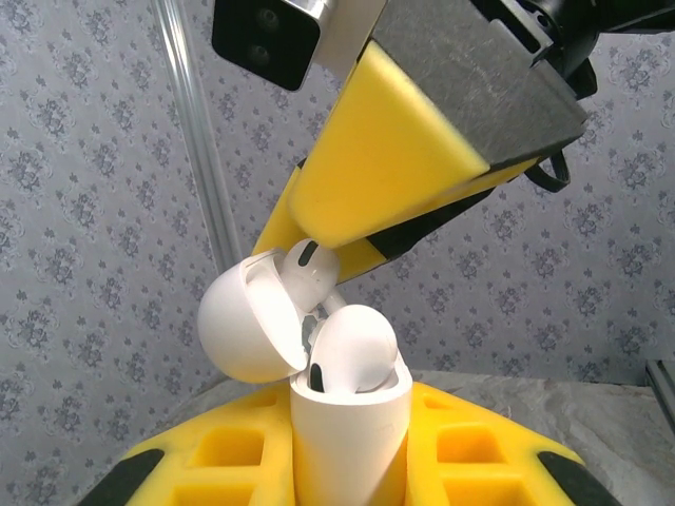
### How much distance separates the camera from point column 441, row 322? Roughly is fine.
About 74 cm.

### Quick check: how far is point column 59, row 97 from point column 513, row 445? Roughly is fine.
Roughly 71 cm.

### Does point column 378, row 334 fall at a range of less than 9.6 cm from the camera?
Yes.

